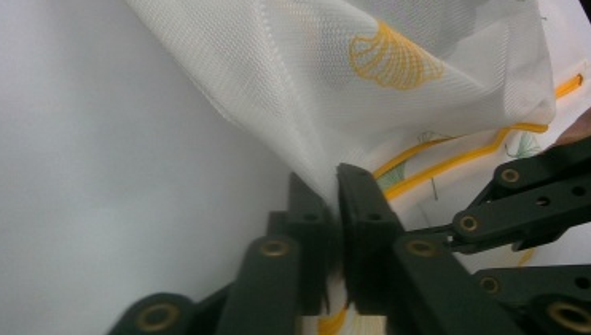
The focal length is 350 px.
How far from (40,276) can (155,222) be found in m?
0.04

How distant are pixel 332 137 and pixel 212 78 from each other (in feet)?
0.24

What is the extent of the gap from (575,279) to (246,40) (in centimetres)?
10.4

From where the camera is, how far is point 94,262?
4.77 inches

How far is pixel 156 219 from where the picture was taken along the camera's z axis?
0.437 ft

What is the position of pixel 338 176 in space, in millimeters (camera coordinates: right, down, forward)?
(14, 3, 111)

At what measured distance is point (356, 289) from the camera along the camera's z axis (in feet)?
0.27

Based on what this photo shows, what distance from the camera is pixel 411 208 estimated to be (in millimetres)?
193

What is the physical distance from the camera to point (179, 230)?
13.6 cm

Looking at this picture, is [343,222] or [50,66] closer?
[343,222]

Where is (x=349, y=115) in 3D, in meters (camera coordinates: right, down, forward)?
(0.024, -0.023, 0.153)

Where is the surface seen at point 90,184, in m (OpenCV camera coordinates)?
(-0.075, 0.006, 0.125)

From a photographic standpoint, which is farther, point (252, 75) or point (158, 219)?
point (158, 219)

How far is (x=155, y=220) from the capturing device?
133 millimetres

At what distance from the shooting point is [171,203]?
137 mm

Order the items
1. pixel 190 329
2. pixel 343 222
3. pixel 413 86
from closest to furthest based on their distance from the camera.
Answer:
pixel 190 329 < pixel 343 222 < pixel 413 86

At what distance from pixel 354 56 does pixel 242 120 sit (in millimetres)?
52

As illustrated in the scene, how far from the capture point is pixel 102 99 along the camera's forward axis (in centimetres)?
13.3

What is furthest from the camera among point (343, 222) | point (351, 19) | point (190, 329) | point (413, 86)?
point (413, 86)

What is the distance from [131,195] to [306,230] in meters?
0.08

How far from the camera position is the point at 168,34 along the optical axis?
0.09 meters

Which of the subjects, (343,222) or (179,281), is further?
(179,281)

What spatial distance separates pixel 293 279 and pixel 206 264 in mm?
86
